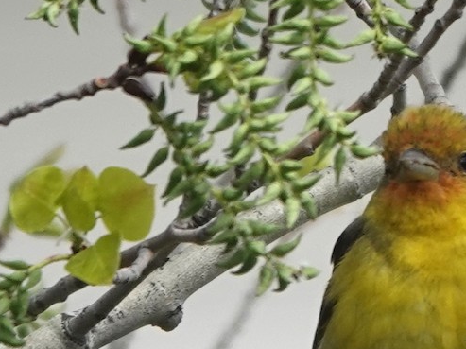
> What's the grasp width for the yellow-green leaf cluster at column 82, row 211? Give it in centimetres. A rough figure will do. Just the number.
4
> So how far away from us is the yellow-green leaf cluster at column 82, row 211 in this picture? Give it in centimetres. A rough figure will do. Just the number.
57
